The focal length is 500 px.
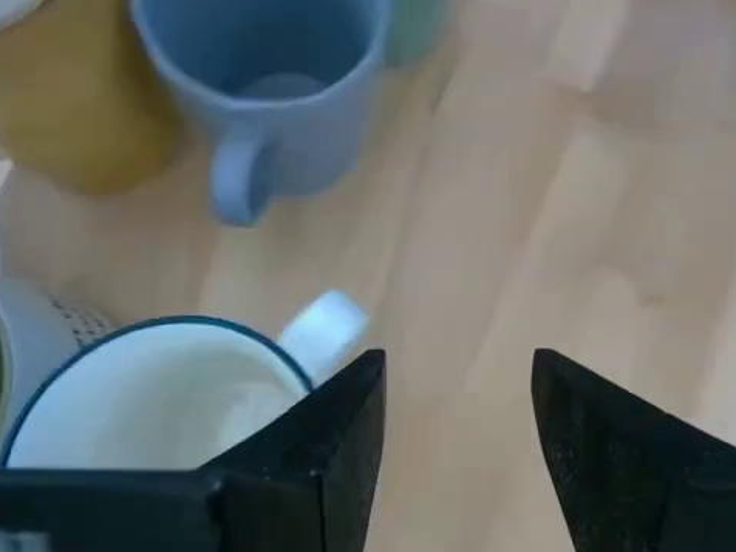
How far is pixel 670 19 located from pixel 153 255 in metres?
0.401

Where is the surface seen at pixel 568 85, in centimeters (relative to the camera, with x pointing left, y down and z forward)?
(-14.2, -13.5, 34.4)

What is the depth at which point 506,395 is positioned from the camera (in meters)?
0.291

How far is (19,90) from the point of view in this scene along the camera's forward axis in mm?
157

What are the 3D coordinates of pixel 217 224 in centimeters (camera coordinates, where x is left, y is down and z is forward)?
(7.5, -2.6, 26.1)

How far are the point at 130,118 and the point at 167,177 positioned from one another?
69 millimetres

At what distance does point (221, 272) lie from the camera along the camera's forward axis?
10.05 inches

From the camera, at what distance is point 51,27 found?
0.497 ft

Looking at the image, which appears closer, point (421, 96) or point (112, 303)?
point (112, 303)

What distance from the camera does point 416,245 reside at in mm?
310

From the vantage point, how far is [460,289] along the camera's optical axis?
305mm

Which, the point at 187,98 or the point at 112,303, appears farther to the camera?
the point at 112,303

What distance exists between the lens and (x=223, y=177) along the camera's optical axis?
0.595 feet

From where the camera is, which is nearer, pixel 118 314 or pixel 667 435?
pixel 667 435

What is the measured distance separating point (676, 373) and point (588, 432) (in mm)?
278

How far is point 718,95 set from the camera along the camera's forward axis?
351 millimetres

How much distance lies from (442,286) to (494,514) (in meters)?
0.134

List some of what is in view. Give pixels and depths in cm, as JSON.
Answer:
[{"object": "patterned mug", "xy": [39, 331], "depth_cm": 17.1}]
